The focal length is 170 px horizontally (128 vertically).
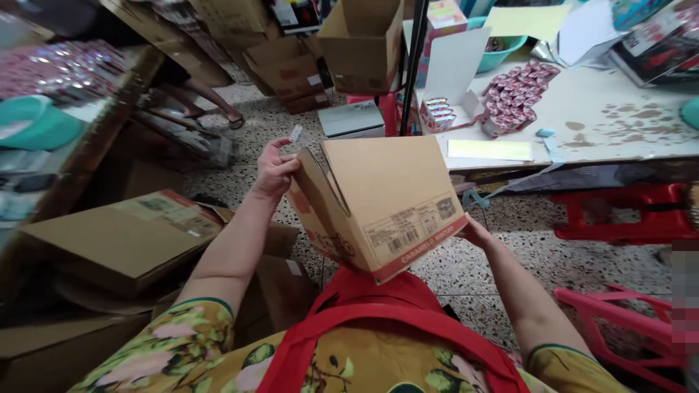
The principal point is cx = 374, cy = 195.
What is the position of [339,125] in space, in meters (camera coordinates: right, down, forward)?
(-0.180, -0.476, 0.876)

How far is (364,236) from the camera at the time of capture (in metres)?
0.273

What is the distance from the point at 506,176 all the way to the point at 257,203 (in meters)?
0.942

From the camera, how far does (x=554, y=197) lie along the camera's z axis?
110.0 cm

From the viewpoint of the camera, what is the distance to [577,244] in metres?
1.103

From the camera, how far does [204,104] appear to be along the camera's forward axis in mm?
1509

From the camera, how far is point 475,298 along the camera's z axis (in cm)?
104.6

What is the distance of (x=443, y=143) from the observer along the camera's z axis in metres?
0.659

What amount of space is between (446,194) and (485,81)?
2.678 ft

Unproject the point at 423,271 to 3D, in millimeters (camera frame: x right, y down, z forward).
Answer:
(316, 651, 1118)

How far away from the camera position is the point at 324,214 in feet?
1.076

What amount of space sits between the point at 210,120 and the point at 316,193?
6.961ft

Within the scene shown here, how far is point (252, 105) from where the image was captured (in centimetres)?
158.4

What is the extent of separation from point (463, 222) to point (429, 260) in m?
0.839

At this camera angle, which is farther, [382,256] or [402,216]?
[402,216]

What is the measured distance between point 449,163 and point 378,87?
0.715 meters

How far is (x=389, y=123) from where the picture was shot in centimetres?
124.8

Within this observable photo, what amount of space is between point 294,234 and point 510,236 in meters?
1.472

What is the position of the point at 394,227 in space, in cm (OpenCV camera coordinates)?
(3.6, 7.6, 31.0)

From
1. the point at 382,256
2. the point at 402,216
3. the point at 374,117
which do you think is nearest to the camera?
the point at 382,256

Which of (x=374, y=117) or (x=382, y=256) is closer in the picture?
(x=382, y=256)

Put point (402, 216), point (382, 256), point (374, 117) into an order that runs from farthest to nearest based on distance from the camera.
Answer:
point (374, 117), point (402, 216), point (382, 256)
